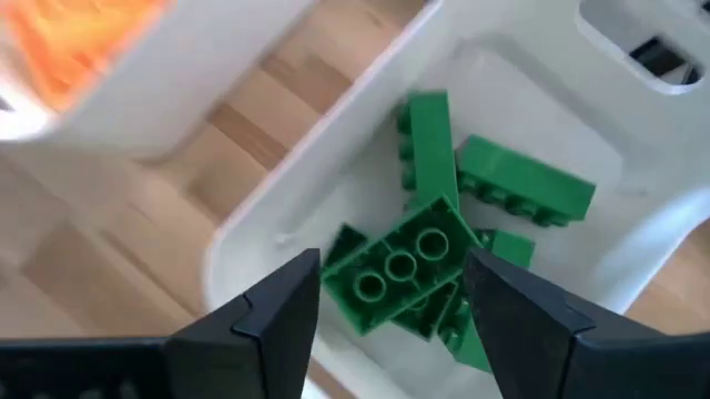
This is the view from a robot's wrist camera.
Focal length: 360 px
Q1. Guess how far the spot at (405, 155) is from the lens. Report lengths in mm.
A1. About 195 mm

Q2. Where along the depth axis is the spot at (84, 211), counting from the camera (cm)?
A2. About 21.1 cm

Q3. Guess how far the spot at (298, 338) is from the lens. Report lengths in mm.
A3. About 82 mm

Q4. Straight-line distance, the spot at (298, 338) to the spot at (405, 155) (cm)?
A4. About 13.1 cm

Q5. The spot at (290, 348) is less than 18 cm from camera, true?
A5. Yes

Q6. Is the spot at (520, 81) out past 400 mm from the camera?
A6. No

